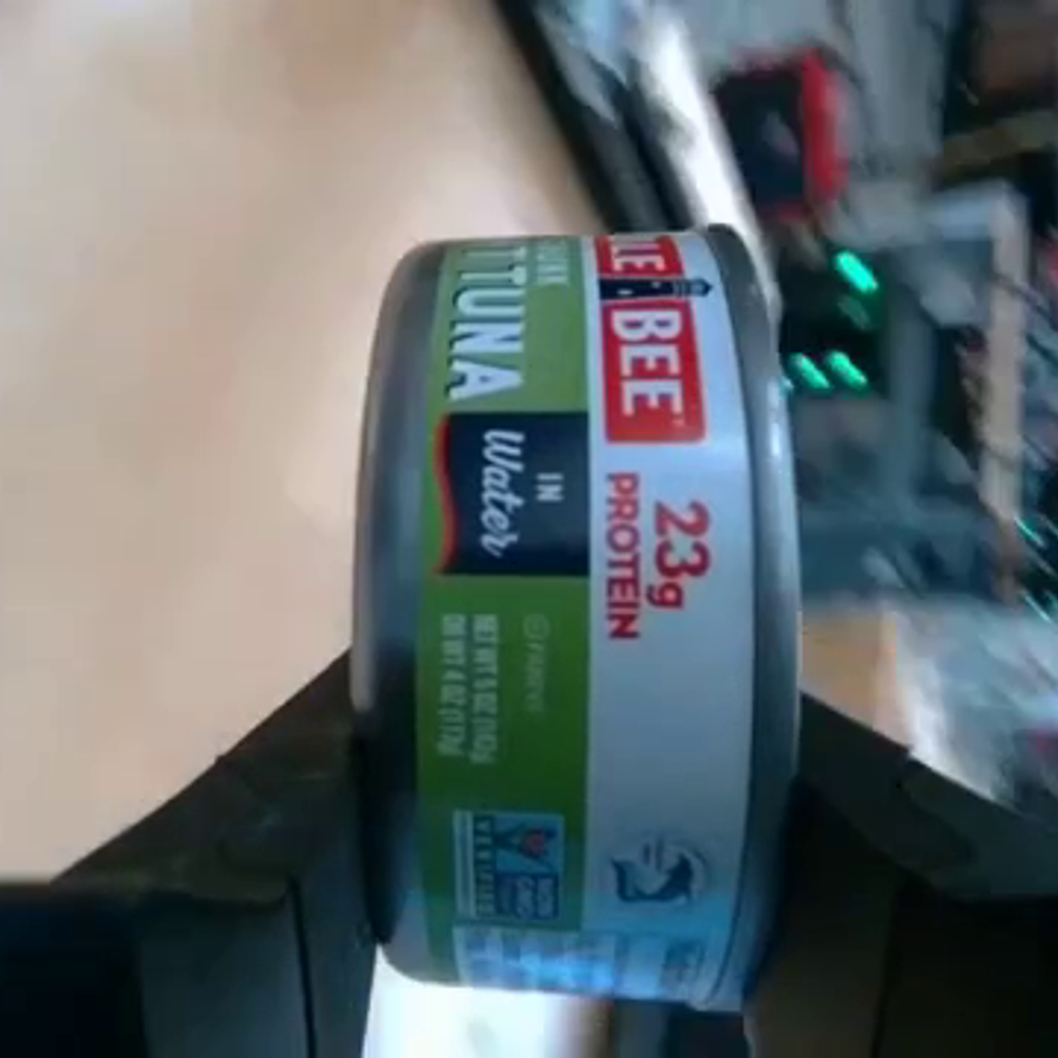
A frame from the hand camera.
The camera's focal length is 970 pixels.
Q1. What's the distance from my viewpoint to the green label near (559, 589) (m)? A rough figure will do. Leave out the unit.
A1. 0.08

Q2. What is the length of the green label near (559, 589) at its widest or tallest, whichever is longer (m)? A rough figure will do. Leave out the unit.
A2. 0.06

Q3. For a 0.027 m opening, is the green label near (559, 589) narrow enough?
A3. Yes

